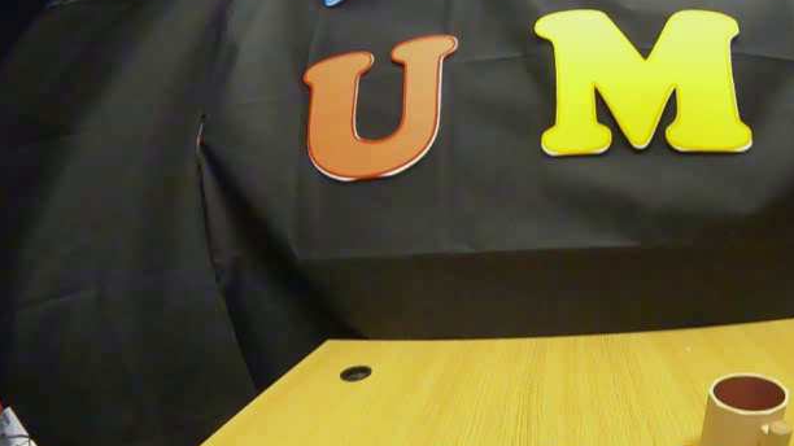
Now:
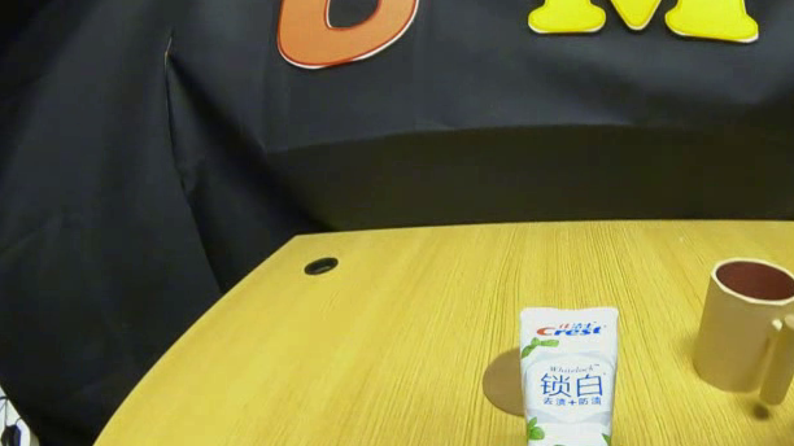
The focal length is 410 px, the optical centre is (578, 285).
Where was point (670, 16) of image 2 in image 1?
[670, 131]
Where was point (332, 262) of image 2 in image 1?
[366, 370]
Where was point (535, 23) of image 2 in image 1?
[547, 145]
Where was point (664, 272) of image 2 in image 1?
[673, 383]
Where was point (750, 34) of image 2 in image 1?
[744, 142]
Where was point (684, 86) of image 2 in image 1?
[685, 202]
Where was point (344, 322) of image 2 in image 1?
[382, 428]
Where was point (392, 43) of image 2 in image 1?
[417, 161]
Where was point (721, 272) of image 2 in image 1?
[718, 389]
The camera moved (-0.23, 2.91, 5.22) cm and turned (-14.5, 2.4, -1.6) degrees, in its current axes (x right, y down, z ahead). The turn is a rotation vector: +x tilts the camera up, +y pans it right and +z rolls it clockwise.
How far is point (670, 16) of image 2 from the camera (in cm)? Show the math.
In image 1: (670, 131)
Lens distortion: too large to triangulate
Depth ≈ 45.1 cm
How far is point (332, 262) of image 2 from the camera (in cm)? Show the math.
In image 1: (366, 370)
Lens distortion: too large to triangulate
Depth ≈ 46.8 cm
